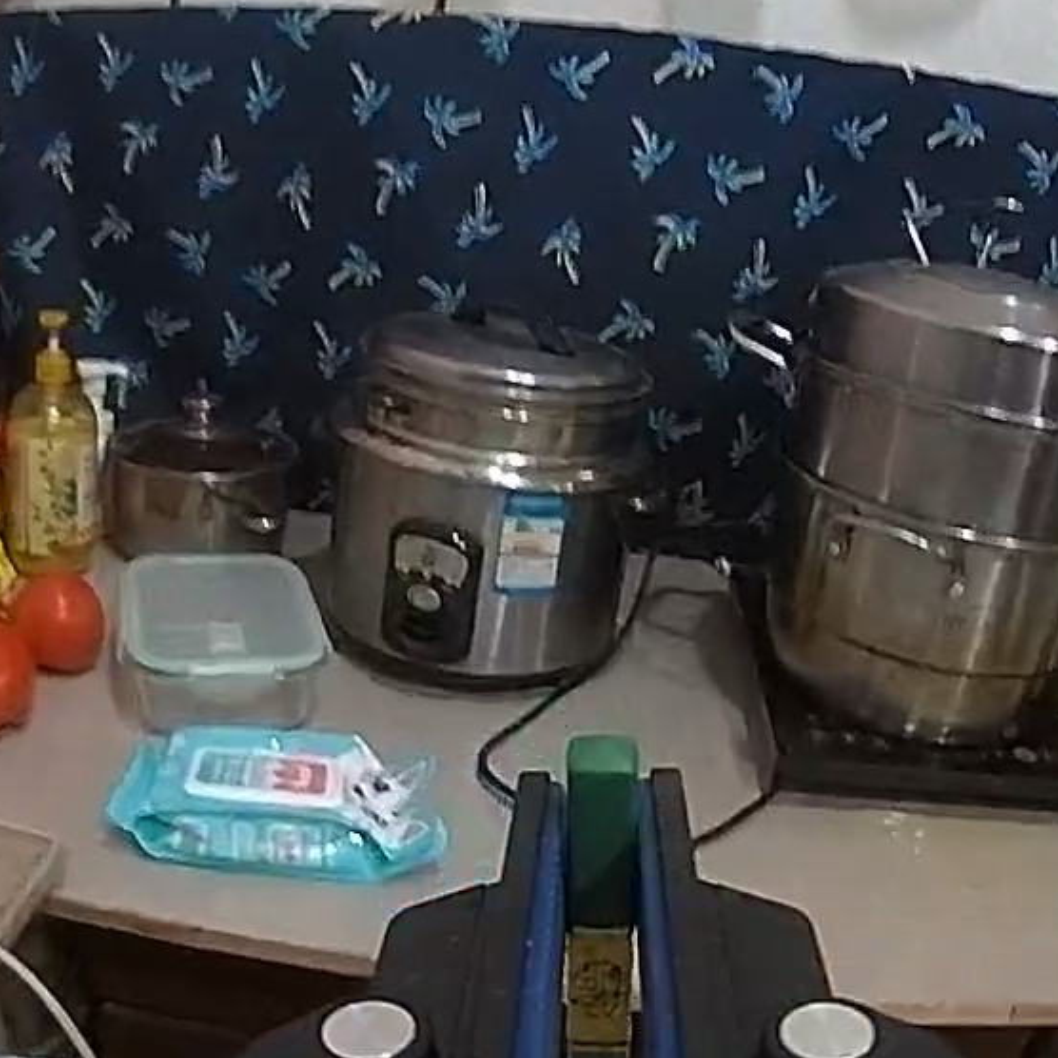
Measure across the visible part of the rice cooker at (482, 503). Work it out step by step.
True span ≈ 22.2 cm
Opposite edges: (336, 477), (623, 529)
Span in the image = √((623 - 336)² + (529 - 477)²) = 292 px
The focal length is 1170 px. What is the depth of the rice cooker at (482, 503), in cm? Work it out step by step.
Distance = focal length × true span / span in the image = 1170 × 22.2 / 292 = 89.0 cm
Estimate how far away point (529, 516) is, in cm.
85.2
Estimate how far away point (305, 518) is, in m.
1.105
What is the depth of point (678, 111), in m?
1.031
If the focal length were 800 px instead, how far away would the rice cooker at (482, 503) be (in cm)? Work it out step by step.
Distance = focal length × true span / span in the image = 800 × 22.2 / 292 = 60.8 cm
